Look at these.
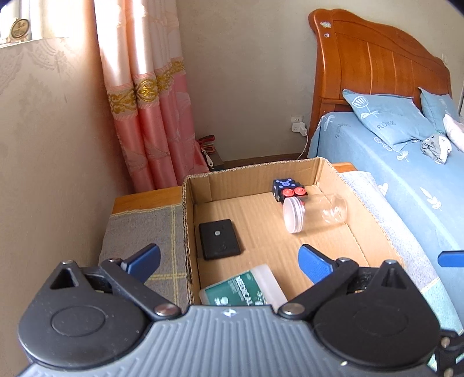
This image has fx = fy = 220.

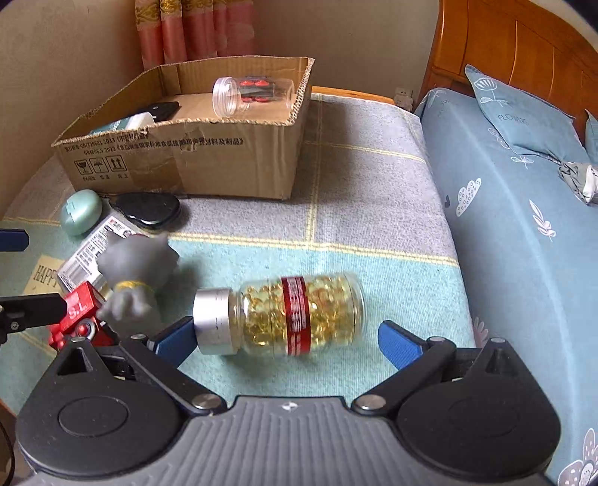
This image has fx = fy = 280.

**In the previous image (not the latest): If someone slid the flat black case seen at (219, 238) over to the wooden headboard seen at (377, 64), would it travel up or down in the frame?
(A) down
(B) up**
B

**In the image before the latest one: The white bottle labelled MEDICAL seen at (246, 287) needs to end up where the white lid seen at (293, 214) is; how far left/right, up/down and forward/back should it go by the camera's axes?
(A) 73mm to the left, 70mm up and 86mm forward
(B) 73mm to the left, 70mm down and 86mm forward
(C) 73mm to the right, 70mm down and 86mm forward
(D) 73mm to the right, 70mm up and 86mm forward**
D

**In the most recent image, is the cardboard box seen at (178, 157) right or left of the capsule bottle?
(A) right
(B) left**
B

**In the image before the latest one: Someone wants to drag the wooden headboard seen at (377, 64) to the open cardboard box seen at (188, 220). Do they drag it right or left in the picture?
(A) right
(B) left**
B

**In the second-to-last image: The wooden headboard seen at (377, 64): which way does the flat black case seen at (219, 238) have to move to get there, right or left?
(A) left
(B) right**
B

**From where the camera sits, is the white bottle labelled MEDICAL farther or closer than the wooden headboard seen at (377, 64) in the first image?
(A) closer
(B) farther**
A

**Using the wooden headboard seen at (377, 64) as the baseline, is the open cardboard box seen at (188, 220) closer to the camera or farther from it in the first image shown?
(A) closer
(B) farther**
A

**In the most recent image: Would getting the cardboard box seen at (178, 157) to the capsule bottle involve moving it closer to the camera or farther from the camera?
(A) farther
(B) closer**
B

